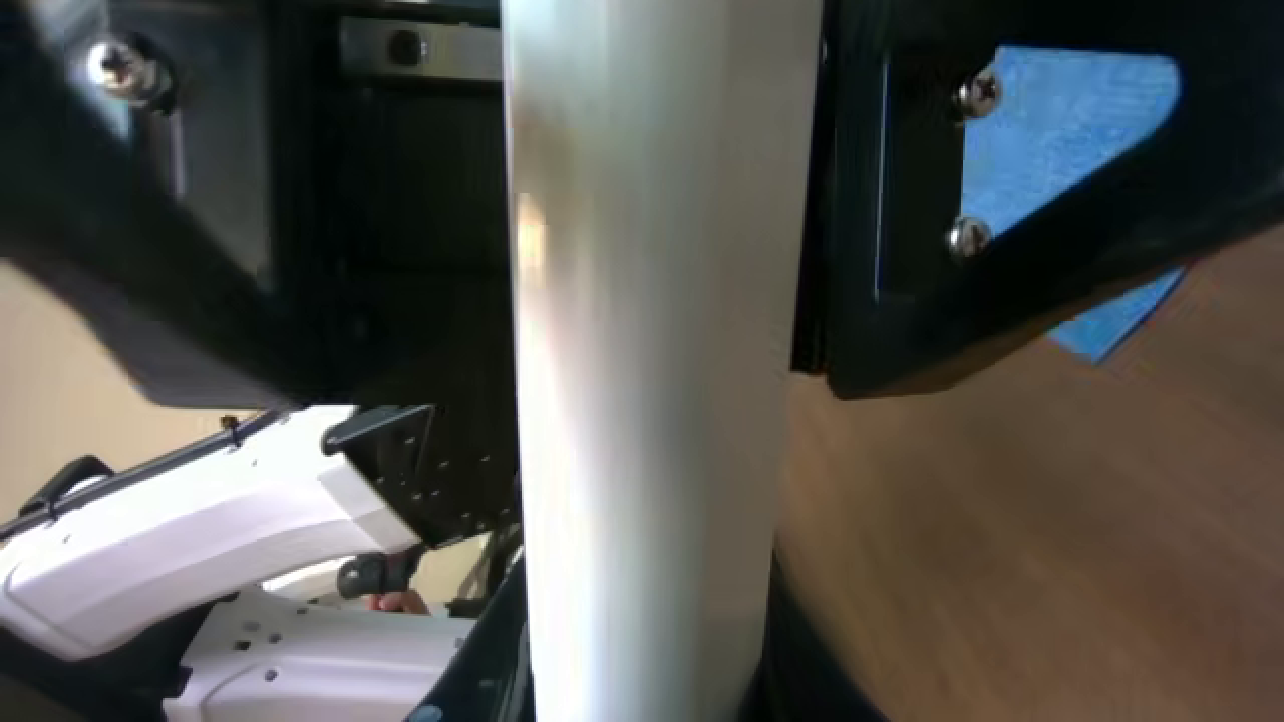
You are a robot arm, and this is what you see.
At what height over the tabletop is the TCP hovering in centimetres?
27.8 cm
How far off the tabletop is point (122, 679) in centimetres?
36.9 cm
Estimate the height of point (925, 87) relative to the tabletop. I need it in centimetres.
27.6 cm
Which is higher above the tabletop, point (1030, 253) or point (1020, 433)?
Point (1030, 253)
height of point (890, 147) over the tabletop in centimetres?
27.6 cm
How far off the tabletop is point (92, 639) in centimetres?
38.5 cm
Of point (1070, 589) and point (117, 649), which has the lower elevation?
Point (1070, 589)
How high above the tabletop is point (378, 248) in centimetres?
33.2 cm
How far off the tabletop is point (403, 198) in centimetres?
33.2 cm
